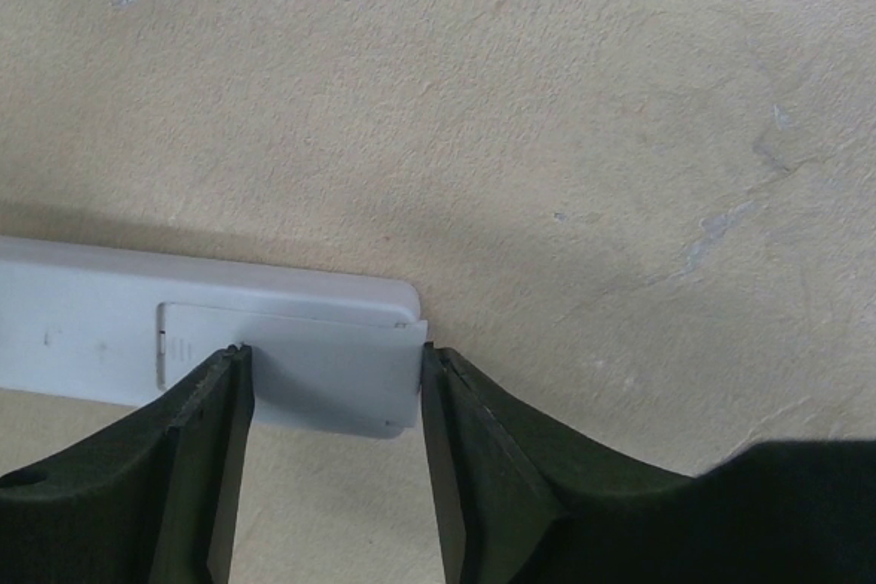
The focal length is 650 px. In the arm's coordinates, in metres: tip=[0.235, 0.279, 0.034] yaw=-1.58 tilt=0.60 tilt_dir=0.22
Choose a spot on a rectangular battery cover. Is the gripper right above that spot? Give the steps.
Rectangular battery cover: pixel (297, 349)
Where the gripper would land: (336, 349)
Gap right in the image ≈ -0.009 m
Gap up in the image ≈ 0.000 m
Image right, in the arm's axes = (cos(yaw), sin(yaw)) = (cos(-1.58), sin(-1.58)) = (-0.009, -1.000)
Image up, in the arm's axes = (-sin(yaw), cos(yaw)) = (1.000, -0.009)
Move = gap right × image right + gap up × image up = -0.009 × (-0.009, -1.000) + 0.000 × (1.000, -0.009) = (0.000, 0.009) m
Target = tip + move = (0.235, 0.279) + (0.000, 0.009) = (0.235, 0.288) m
Length of the move = √(0.000² + 0.009²) = 0.009 m
Lined up (within 0.02 m)? 0.009 < 0.02, so yes
